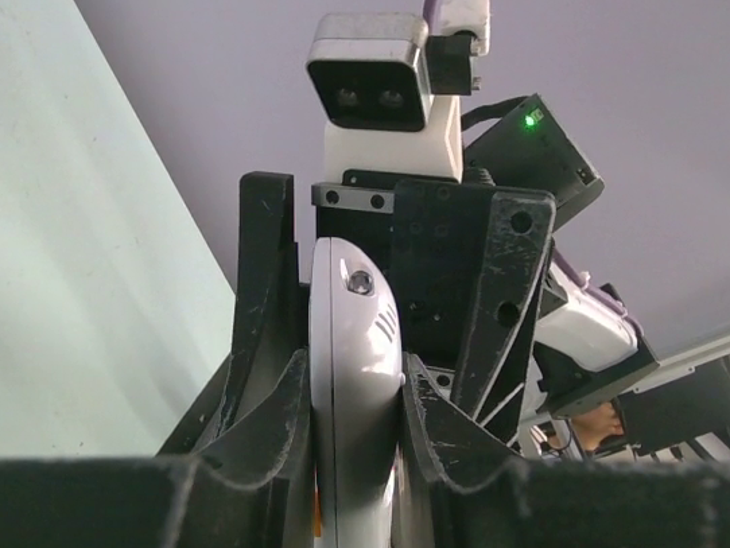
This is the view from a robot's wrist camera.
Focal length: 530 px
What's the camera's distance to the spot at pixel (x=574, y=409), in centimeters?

53.7 centimeters.

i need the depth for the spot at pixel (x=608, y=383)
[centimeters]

49.6 centimeters.

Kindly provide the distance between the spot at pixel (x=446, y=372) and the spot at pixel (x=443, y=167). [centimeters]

8.6 centimeters.

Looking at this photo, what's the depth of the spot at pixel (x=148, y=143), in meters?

0.706 meters.

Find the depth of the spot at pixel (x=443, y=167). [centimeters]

22.0 centimeters.

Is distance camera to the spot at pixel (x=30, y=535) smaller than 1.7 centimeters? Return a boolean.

False

